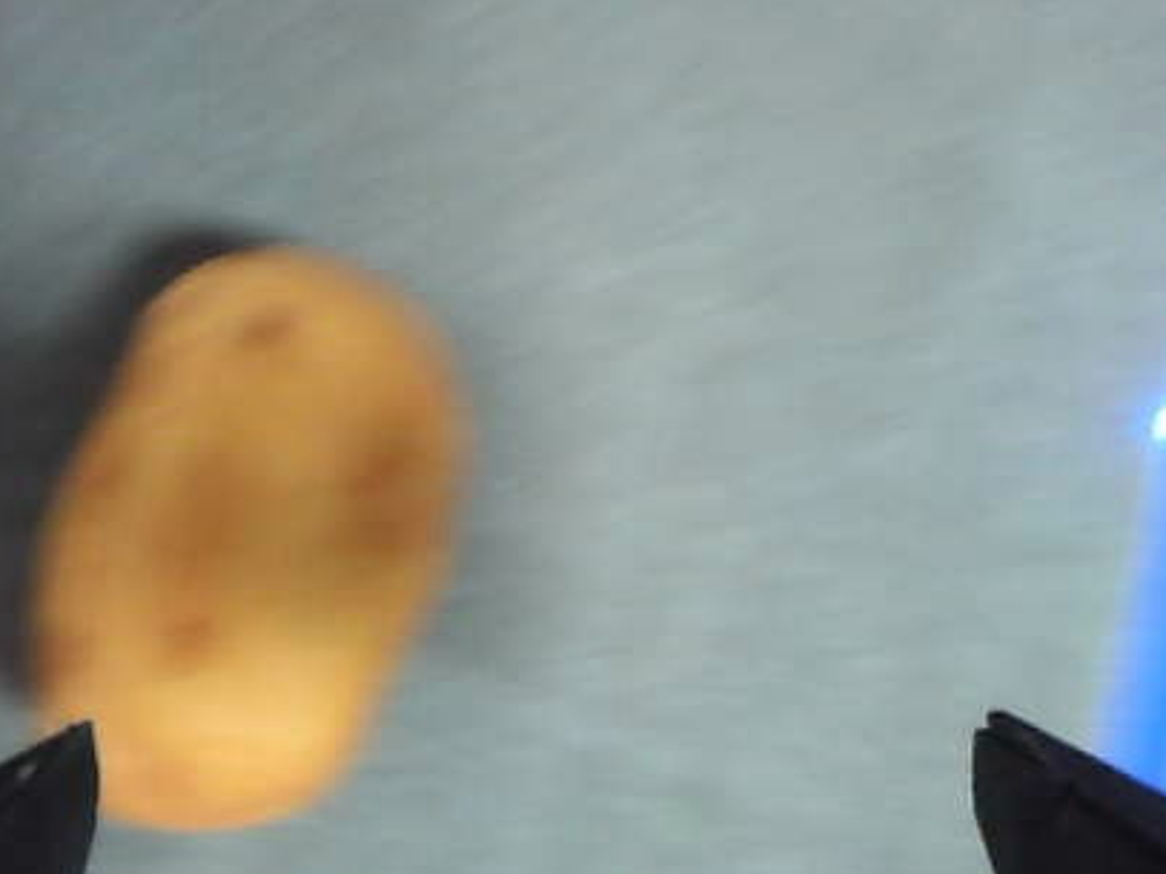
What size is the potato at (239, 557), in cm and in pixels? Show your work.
Actual size ≈ 9.1 cm
Endpoints: (114, 817), (372, 283)
Size in the image = √((372 - 114)² + (817 - 283)²) = 593 px
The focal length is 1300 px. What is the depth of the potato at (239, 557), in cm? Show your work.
Depth = focal length × actual size / size in the image = 1300 × 9.1 / 593 = 19.9 cm
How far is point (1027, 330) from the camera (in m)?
0.267
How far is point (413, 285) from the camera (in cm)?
24.5
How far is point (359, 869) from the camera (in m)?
0.243
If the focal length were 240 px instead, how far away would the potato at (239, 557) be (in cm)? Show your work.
Depth = focal length × actual size / size in the image = 240 × 9.1 / 593 = 3.7 cm
